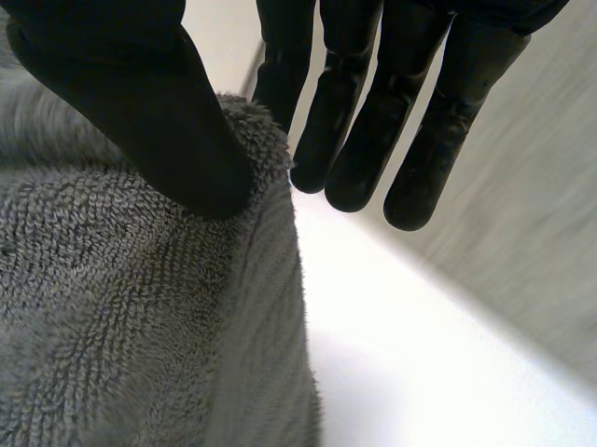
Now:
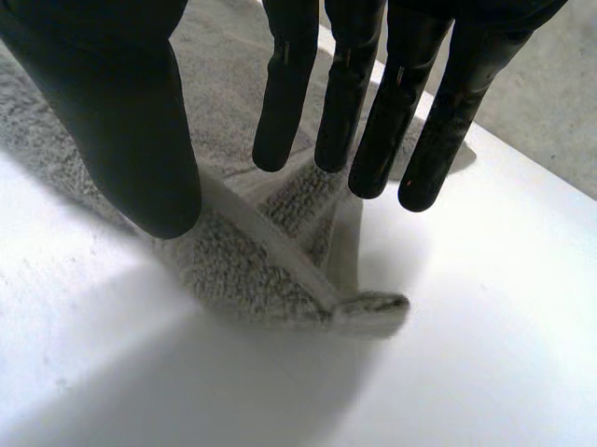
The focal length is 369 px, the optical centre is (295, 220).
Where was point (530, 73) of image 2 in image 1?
out of view
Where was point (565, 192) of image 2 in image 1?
out of view
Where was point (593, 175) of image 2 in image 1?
out of view
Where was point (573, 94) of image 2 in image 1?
out of view
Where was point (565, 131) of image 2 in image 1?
out of view
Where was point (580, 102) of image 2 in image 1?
out of view
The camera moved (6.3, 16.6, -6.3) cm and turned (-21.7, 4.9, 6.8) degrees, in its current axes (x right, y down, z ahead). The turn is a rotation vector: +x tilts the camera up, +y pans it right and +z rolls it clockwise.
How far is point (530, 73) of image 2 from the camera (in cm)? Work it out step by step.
In image 1: out of view, so can't triangulate
Depth by eye ≈ 50.0 cm
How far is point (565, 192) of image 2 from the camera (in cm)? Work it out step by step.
In image 1: out of view, so can't triangulate
Depth by eye ≈ 47.7 cm
